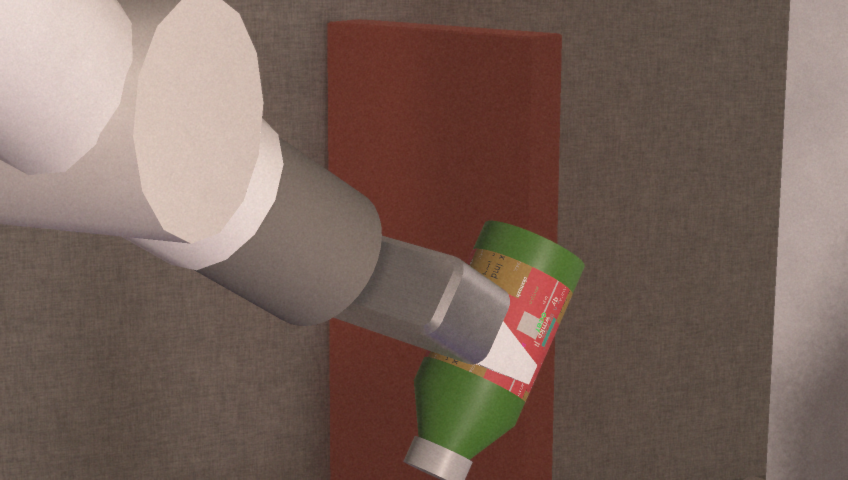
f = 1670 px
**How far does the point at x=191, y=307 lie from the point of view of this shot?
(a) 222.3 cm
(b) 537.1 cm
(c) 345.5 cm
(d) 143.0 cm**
(c) 345.5 cm

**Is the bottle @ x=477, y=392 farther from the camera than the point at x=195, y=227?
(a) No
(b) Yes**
(b) Yes

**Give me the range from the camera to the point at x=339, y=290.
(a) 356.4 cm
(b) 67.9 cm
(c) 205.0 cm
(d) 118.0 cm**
(b) 67.9 cm

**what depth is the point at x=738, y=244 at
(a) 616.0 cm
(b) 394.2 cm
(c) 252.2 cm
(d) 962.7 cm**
(b) 394.2 cm

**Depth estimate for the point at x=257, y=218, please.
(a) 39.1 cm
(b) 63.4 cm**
(b) 63.4 cm

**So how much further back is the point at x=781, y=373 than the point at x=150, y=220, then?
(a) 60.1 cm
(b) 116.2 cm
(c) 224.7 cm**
(a) 60.1 cm

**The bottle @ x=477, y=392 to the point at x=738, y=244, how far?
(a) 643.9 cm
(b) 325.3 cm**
(b) 325.3 cm

